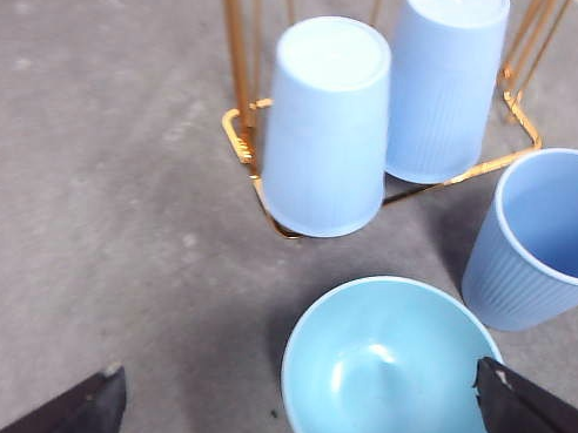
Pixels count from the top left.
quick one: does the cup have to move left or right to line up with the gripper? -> Left
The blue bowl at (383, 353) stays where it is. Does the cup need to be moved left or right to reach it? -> Left
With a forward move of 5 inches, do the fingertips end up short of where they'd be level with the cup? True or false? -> True
